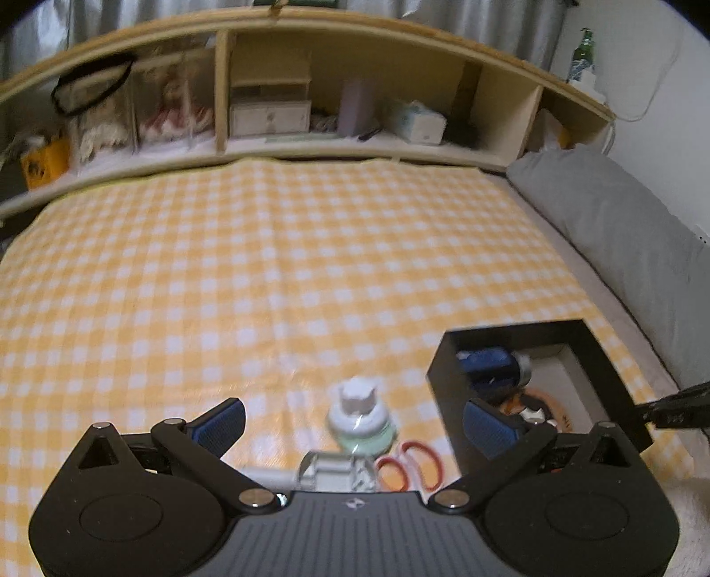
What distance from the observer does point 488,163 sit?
684 mm

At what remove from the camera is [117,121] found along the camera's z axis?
0.456 metres

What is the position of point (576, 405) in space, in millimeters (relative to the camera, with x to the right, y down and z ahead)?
(260, 95, 312)

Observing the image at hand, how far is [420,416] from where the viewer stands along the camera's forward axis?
0.296 m

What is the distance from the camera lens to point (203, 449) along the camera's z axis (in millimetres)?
78

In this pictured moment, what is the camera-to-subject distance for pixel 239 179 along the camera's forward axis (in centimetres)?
48.3

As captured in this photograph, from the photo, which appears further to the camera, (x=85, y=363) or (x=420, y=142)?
(x=420, y=142)

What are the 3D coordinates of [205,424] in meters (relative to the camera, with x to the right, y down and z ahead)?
(-0.050, 0.035, 0.102)

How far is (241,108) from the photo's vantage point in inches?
21.35

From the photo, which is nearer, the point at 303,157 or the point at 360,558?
the point at 360,558

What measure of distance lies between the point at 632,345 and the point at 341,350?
0.483 meters

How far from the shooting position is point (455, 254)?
45.4 centimetres

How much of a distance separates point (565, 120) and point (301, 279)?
3.457 ft

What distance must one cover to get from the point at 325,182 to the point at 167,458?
0.526 meters

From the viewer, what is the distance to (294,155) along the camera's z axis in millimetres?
569

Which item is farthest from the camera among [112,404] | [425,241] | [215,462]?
[425,241]

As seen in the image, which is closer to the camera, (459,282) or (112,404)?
(112,404)

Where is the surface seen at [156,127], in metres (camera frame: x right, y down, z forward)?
(-0.390, -0.389, 0.487)

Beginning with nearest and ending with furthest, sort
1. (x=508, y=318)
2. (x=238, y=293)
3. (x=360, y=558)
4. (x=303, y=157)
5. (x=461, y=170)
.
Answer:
(x=360, y=558) < (x=238, y=293) < (x=508, y=318) < (x=303, y=157) < (x=461, y=170)

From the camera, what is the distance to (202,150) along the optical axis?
1.724ft

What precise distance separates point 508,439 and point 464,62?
984 millimetres

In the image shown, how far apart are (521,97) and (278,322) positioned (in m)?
0.784

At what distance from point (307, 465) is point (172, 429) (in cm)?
16.7
